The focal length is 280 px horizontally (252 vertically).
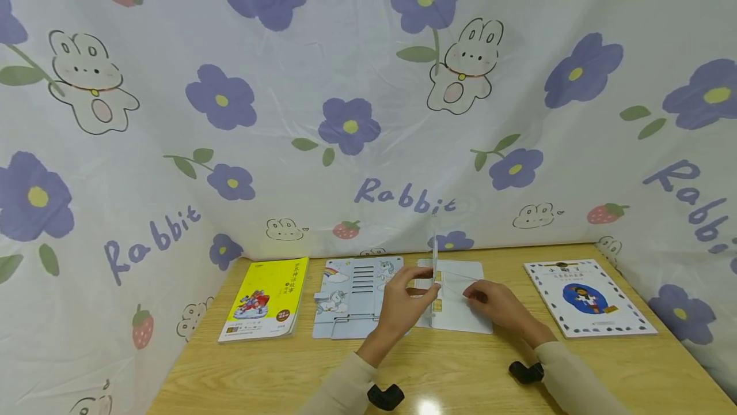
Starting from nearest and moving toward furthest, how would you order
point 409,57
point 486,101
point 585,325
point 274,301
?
1. point 409,57
2. point 486,101
3. point 585,325
4. point 274,301

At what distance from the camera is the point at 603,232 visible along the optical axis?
2.295ft

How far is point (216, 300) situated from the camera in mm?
706

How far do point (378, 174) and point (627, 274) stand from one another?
632 mm

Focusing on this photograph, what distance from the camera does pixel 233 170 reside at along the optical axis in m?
0.60

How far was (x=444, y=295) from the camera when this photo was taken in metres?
0.65

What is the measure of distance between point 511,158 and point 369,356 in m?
0.48

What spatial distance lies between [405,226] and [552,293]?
0.37 m

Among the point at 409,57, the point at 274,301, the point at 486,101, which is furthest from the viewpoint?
the point at 274,301

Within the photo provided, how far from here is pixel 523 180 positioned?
0.61 meters

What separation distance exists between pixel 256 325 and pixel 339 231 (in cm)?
29.7

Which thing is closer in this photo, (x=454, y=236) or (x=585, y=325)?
(x=585, y=325)

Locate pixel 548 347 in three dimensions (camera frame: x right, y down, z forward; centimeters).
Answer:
(28.1, 25.6, 46.5)

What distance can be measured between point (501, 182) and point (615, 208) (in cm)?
28.6

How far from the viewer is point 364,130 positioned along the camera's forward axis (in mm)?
525

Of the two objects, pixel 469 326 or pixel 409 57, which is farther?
pixel 469 326

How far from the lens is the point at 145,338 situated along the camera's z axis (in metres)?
0.52

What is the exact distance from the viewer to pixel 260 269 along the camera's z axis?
0.77 metres

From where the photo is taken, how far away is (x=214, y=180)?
2.048ft

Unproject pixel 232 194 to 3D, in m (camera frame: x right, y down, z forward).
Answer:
(-0.334, -0.033, 0.647)

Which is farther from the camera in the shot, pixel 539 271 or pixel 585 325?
pixel 539 271

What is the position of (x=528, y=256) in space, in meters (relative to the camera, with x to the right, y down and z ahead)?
(0.394, 0.141, 0.738)

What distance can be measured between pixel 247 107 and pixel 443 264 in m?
0.59
